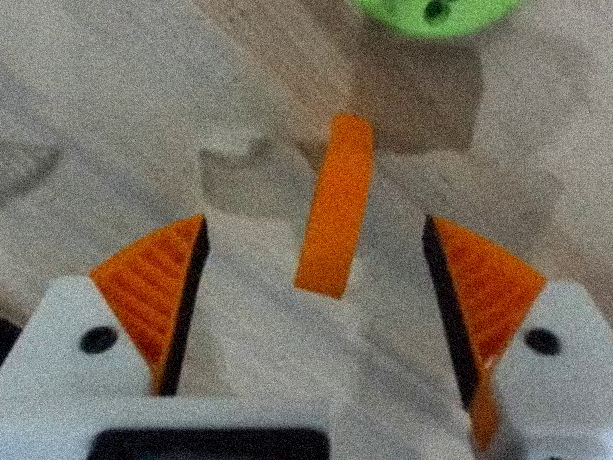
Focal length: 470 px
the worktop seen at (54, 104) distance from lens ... 246 millimeters.
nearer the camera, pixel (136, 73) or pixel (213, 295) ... Pixel (136, 73).
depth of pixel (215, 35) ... 219 millimeters.
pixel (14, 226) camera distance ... 292 millimeters.
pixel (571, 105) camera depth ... 218 millimeters.
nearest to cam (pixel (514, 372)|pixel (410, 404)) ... Pixel (514, 372).
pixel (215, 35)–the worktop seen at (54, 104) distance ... 97 millimeters.
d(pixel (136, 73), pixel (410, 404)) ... 281 millimeters.
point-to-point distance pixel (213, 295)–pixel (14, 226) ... 129 millimeters.
